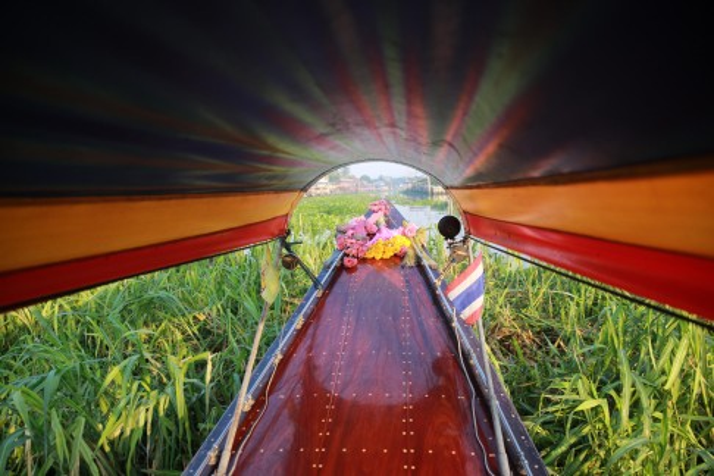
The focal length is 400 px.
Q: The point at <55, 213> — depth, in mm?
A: The point at <55, 213> sits about 1038 millimeters away.
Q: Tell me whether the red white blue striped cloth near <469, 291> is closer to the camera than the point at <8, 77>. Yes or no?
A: No
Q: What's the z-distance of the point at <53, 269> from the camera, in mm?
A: Maybe 1054 millimeters.
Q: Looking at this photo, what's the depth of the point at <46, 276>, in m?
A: It's about 1.046 meters away.
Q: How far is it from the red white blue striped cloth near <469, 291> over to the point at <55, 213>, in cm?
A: 148.0 centimeters or so.
